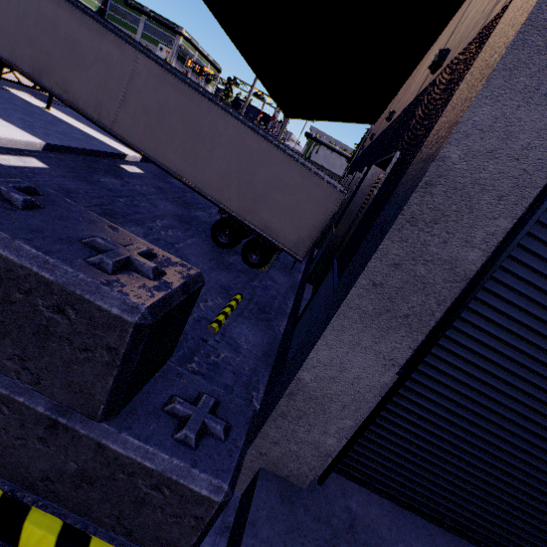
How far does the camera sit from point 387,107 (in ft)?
58.7

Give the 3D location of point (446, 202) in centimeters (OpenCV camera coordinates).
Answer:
(118, -48, 215)

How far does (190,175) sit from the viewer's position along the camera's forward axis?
10.9 m

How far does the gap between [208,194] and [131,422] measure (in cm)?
947

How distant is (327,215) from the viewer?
10454 mm

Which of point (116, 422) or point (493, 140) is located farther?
point (116, 422)

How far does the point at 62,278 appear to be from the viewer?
1904 mm

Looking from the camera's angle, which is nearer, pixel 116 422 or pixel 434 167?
pixel 434 167

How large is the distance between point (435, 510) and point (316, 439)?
1820 mm

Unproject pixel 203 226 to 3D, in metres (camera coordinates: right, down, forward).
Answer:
(-2.67, -1.79, 12.55)

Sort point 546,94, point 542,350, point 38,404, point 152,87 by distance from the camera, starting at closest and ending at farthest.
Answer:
point 546,94, point 38,404, point 542,350, point 152,87

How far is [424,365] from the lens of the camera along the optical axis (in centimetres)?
288

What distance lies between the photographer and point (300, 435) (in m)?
2.87

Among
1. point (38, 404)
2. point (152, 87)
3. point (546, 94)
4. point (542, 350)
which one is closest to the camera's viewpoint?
point (546, 94)

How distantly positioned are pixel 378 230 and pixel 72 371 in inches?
95.8

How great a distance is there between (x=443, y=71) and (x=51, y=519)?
7.25 metres

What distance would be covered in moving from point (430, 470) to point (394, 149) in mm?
5165

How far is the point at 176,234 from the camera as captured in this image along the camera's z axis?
10486 mm

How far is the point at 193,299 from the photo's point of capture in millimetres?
2675

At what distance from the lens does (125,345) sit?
6.35 ft

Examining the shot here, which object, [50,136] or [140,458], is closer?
[140,458]

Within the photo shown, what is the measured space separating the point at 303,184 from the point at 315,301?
19.7 ft

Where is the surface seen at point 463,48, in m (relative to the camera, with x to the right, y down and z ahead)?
(2.65, -3.10, 4.47)
